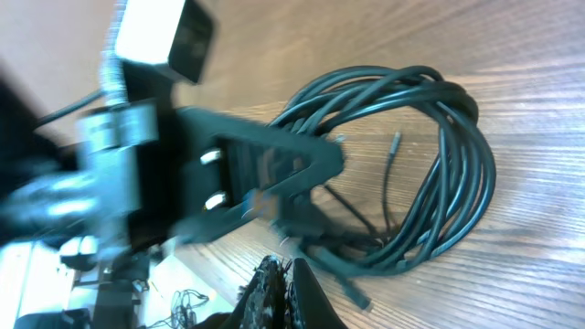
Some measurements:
At what distance from the camera does the surface at (x=75, y=91) appear? No need to be exact.
Its depth is about 71 cm.
Which of these two is further from the camera: the surface at (x=100, y=172), the surface at (x=557, y=124)?
The surface at (x=557, y=124), by depth.
If you stretched a string from the surface at (x=252, y=81) straight to the surface at (x=557, y=124), how long would it be? No need to be exact.
About 56 cm apart.
How far away from the viewer does the surface at (x=482, y=13) sit? No need to be exact.
Somewhere near 33 cm.
